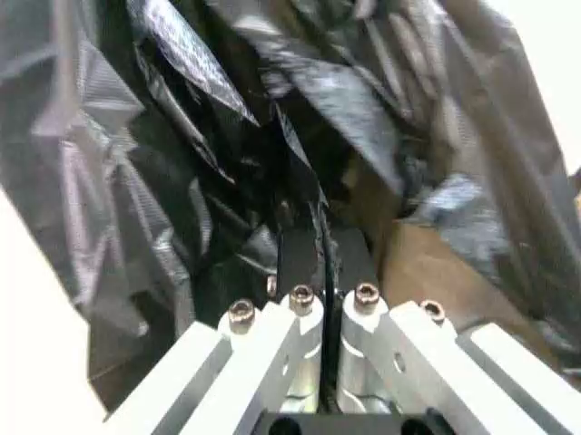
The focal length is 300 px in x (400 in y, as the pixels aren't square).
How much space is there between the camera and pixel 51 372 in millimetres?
261

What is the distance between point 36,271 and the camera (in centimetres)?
23.7

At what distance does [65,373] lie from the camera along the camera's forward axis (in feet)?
0.87

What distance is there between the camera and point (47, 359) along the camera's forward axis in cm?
25.7

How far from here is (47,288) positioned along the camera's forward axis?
24.4 centimetres

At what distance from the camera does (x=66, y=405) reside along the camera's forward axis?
273mm

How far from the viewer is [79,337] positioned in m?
0.26
